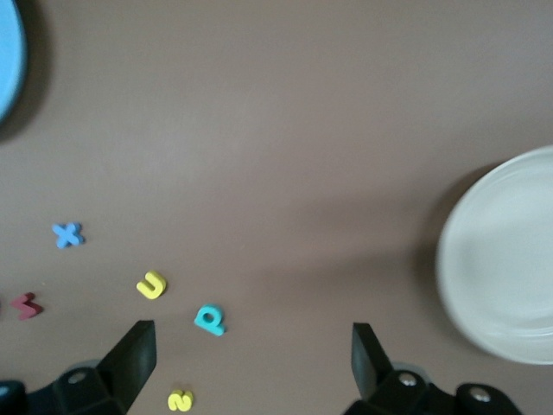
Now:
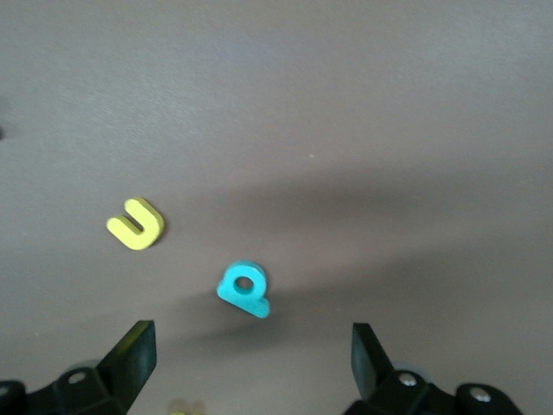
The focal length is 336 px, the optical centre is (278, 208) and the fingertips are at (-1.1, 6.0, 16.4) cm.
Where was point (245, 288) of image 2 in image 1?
[209, 319]
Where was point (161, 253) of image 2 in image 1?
[164, 301]
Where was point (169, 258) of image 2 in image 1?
[168, 303]
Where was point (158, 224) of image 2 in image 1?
[162, 285]
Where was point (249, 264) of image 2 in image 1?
[211, 306]
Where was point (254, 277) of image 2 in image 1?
[214, 314]
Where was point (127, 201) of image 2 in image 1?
[146, 273]
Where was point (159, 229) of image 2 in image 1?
[163, 288]
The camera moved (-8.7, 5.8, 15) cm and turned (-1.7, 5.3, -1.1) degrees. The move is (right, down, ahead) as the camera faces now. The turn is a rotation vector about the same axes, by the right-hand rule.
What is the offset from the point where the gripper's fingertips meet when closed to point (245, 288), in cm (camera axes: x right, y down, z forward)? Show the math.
Match in image 1: (209, 319)
Lens distortion: small
Corrected for the turn = (209, 319) rotated by (1.7, -5.3, 1.1) degrees = (175, 309)
Shift in x = 175 − 245 = -70 px
Pixels from centre = 175 − 278 = -103 px
Depth = (focal length × move right − pixels from centre × move ahead) ÷ shift = (336 × (-8.7) − (-103) × 15) ÷ (-70) = (-2923.2 − (-1545)) ÷ (-70) = -1378.2 ÷ (-70) = 19.7 cm
Right of the camera = (x − centre x) × depth ÷ focal length = (245 − 278) × 19.7 ÷ 336 = -1.9 cm
Down from the camera = (y − centre y) × depth ÷ focal length = (288 − 208) × 19.7 ÷ 336 = 4.7 cm
Offset = (right, down, depth) − fingertips = (-1.9, 4.7, 19.7) − (-1.1, 6.0, 16.4) = (-0.8, -1.3, 3.3) cm
If I closed now, would that point be between the fingertips? no
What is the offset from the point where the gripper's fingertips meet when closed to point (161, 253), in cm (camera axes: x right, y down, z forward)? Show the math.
Match in image 1: (164, 301)
Lens distortion: small
Corrected for the turn = (164, 301) rotated by (1.7, -5.3, 1.1) degrees = (127, 291)
Shift in y = 291 − 253 = 38 px
Pixels from centre = 291 − 208 = 83 px
Depth = (focal length × move down − pixels from centre × move ahead) ÷ shift = (336 × 5.8 − 83 × 15) ÷ 38 = (1948.8 − 1245) ÷ 38 = 703.8 ÷ 38 = 18.5 cm
Right of the camera = (x − centre x) × depth ÷ focal length = (161 − 278) × 18.5 ÷ 336 = -6.4 cm
Down from the camera = (y − centre y) × depth ÷ focal length = (253 − 208) × 18.5 ÷ 336 = 2.5 cm
Offset = (right, down, depth) − fingertips = (-6.4, 2.5, 18.5) − (-1.1, 6.0, 16.4) = (-5.3, -3.5, 2.1) cm
If I closed now, would that point be between the fingertips? no
